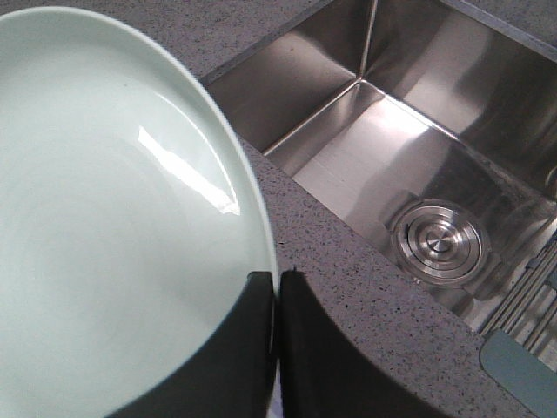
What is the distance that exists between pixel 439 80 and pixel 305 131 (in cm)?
21.3

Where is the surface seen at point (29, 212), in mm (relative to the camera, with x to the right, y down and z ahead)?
(-94, 7, 161)

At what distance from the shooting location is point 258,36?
20.20 inches

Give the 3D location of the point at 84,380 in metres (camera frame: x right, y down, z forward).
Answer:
(-0.067, 0.065, 0.149)

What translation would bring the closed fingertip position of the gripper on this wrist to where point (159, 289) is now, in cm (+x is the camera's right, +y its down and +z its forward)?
(-4.1, 0.2, 2.5)

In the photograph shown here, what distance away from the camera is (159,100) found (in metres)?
0.14

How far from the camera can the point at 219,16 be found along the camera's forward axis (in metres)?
0.53

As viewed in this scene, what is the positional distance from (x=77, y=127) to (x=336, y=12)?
1.631ft

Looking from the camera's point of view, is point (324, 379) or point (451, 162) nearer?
point (324, 379)

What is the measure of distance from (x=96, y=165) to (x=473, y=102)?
592mm

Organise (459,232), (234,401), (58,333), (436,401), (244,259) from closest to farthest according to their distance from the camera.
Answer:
(234,401)
(244,259)
(58,333)
(436,401)
(459,232)

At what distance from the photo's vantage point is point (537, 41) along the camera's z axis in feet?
1.67

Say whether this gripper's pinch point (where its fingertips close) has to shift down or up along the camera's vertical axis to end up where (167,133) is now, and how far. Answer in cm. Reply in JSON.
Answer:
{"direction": "up", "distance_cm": 5.1}

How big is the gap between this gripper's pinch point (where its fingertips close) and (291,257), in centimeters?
24.6

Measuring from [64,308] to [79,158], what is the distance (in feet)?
0.18

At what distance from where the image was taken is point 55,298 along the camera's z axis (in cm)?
15.8

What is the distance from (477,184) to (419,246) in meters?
0.14

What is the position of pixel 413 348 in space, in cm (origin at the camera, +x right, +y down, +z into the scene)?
(10.3, 11.7, 32.5)

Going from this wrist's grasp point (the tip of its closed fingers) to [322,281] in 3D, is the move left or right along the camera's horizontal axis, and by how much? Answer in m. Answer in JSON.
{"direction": "right", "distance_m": 0.036}

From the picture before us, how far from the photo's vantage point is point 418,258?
23.38 inches

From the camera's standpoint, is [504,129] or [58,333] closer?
[58,333]

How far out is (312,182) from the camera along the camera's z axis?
2.121 feet

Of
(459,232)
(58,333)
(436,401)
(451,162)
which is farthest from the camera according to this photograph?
(451,162)

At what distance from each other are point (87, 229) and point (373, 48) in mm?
628

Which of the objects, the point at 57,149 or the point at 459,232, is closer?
the point at 57,149

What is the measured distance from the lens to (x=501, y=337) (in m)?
0.33

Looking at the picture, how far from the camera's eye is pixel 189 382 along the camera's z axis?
0.07m
